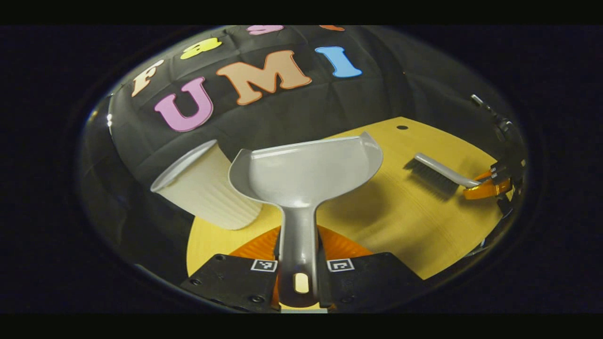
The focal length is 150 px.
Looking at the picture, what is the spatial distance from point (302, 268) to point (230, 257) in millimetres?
52

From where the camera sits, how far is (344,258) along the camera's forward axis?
0.08 m

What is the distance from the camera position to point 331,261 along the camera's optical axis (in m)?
0.07

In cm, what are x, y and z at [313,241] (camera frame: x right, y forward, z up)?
(0.9, 9.6, -5.5)

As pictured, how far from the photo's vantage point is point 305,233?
116 millimetres

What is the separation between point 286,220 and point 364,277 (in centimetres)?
8.6

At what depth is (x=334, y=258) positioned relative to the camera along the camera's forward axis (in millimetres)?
80

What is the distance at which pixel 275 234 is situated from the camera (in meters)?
0.11

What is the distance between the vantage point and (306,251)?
10.2cm

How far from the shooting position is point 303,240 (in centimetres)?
11.0

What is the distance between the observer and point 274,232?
117 millimetres

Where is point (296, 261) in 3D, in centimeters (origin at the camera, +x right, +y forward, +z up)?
(-0.4, 9.5, -7.6)

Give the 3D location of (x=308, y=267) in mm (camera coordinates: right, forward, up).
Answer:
(5, 89, -78)

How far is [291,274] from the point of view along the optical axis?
8.0cm
